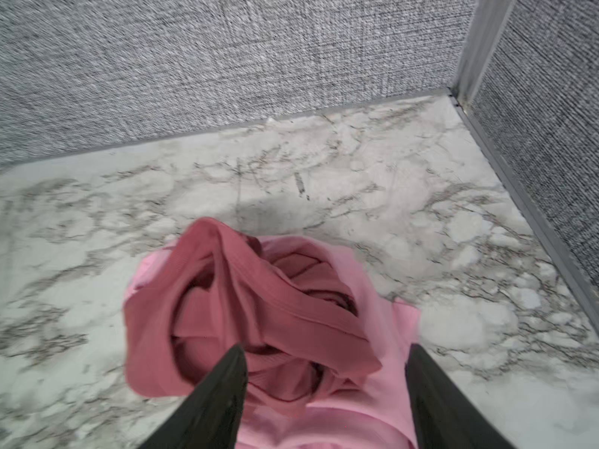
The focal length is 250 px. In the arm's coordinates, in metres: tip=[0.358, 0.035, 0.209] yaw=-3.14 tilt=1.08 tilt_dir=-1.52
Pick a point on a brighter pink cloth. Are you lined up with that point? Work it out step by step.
Brighter pink cloth: at (367, 408)
Where the gripper would land if lowered straight down: (339, 380)
Error right in the picture ≈ 0.021 m
Error up in the picture ≈ -0.016 m
Picture right, in the arm's axes = (cos(yaw), sin(yaw)) = (cos(-3.14), sin(-3.14)) = (-1.000, -0.002)
Picture up, in the arm's axes = (-sin(yaw), cos(yaw)) = (0.002, -1.000)
Move = error right × picture right + error up × picture up = 0.021 × (-1.000, -0.002) + (-0.016) × (0.002, -1.000) = (-0.021, 0.016) m
Goal = tip + move = (0.358, 0.035) + (-0.021, 0.016) = (0.337, 0.051) m
Distance to move = √((-0.021)² + 0.016²) = 0.026 m
Lined up (within 0.02 m)? 0.026 ≥ 0.02, so no
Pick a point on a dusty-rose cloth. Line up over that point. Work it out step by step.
Dusty-rose cloth: at (251, 304)
Where the gripper would land if lowered straight down: (339, 380)
Error right in the picture ≈ -0.062 m
Error up in the picture ≈ 0.044 m
Picture right, in the arm's axes = (cos(yaw), sin(yaw)) = (cos(-3.14), sin(-3.14)) = (-1.000, -0.002)
Picture up, in the arm's axes = (-sin(yaw), cos(yaw)) = (0.002, -1.000)
Move = error right × picture right + error up × picture up = -0.062 × (-1.000, -0.002) + 0.044 × (0.002, -1.000) = (0.062, -0.044) m
Goal = tip + move = (0.358, 0.035) + (0.062, -0.044) = (0.420, -0.009) m
Distance to move = √(0.062² + (-0.044)²) = 0.076 m
Lined up before moving (within 0.02 m)? 0.076 ≥ 0.02, so no
